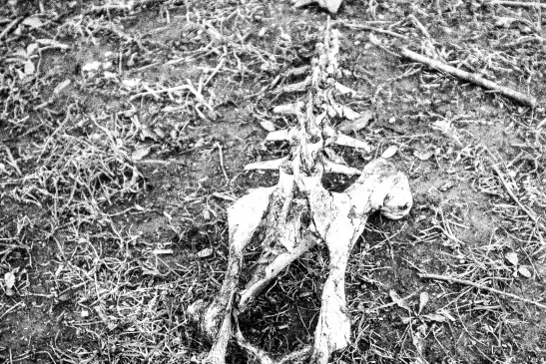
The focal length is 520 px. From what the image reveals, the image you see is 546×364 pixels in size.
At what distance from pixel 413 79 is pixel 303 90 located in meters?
0.81

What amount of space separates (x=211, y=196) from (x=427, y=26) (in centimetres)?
215

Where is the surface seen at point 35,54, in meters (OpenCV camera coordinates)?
(-1.77, -0.95, 4.06)

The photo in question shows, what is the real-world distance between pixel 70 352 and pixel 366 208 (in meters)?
1.72

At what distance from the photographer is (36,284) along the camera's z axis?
2.95m

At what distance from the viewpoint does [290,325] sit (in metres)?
2.61

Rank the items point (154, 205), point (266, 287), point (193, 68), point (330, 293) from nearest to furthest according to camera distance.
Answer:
point (330, 293) → point (266, 287) → point (154, 205) → point (193, 68)

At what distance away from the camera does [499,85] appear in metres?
3.53

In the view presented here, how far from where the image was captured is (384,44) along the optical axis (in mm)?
3859

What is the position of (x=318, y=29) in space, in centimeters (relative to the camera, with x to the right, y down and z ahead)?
(36, -117, 400)

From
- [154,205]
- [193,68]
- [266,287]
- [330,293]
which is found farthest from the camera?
[193,68]

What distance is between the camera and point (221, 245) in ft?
9.72

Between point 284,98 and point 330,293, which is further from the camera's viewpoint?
point 284,98

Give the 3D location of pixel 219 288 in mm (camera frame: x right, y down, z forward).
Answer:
(-288, 576, 2778)

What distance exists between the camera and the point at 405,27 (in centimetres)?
395

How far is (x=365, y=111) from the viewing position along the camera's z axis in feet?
11.5

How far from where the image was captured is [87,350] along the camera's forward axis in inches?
105

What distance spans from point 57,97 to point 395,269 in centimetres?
265

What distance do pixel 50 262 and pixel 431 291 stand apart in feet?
7.08

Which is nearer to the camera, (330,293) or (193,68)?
(330,293)

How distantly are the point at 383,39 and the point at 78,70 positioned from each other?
2271 mm

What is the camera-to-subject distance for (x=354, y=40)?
12.8 feet

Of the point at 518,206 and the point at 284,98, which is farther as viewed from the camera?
the point at 284,98
